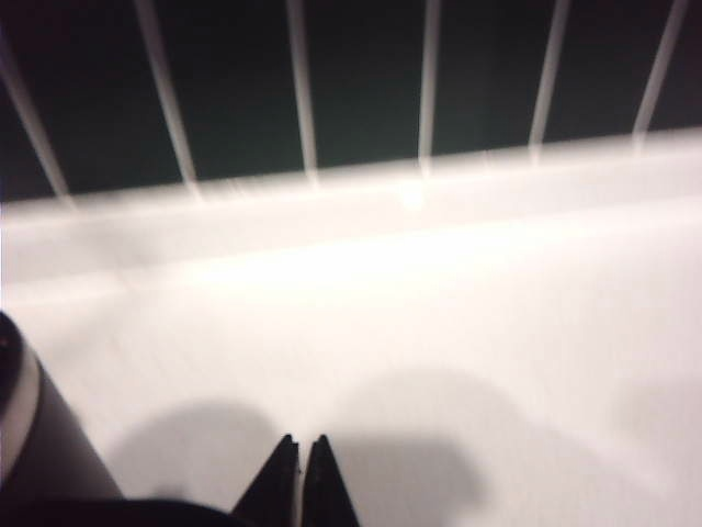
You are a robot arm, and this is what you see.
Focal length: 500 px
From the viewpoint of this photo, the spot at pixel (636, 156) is 35.6 centimetres away.
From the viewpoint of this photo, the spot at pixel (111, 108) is 28.6 centimetres away.
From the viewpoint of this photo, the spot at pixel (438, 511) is 21.5 centimetres away.
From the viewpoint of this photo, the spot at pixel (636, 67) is 31.9 centimetres away.
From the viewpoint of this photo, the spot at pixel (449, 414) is 25.3 centimetres away.
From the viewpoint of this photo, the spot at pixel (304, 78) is 28.8 centimetres away.
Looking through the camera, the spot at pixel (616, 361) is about 27.6 centimetres away.
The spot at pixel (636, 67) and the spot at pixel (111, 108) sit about 32.2 centimetres from each other.
